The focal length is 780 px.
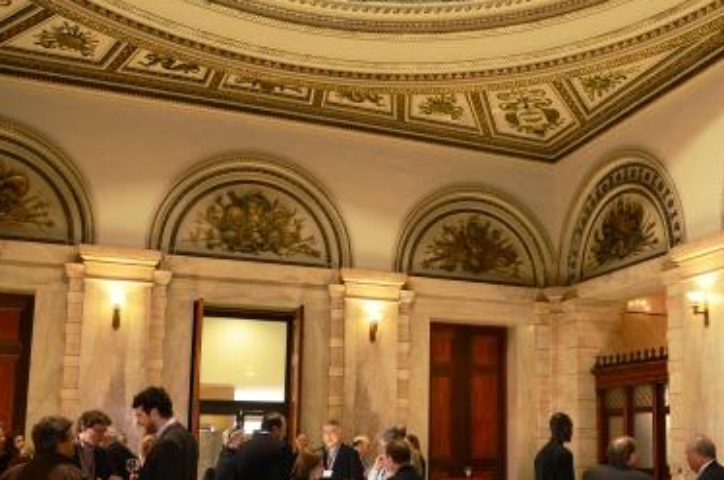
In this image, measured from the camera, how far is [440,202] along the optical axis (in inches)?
559

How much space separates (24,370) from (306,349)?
4.08m

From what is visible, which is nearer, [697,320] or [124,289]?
[697,320]

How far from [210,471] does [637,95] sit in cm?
840

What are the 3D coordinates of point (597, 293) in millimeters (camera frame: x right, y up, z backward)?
(4129, -928, -13225)

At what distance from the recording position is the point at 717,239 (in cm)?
1005

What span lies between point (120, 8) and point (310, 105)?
332 centimetres

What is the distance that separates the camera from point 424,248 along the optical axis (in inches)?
552

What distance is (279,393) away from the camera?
45.1ft

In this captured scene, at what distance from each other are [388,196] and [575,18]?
4550 mm

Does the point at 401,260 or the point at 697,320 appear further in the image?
the point at 401,260

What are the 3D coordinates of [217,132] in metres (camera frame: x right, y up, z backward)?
(-2.24, 1.67, -13.44)

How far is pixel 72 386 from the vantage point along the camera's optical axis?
11779 millimetres

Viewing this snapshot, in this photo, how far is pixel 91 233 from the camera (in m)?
12.5

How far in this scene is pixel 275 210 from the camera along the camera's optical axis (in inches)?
532

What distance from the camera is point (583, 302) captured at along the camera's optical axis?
13.7 m

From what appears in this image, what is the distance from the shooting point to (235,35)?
1171 centimetres

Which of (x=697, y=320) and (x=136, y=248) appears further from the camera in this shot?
(x=136, y=248)

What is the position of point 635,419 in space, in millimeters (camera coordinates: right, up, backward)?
(4616, -3009, -12414)

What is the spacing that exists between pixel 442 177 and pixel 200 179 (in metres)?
4.13

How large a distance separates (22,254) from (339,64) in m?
5.35
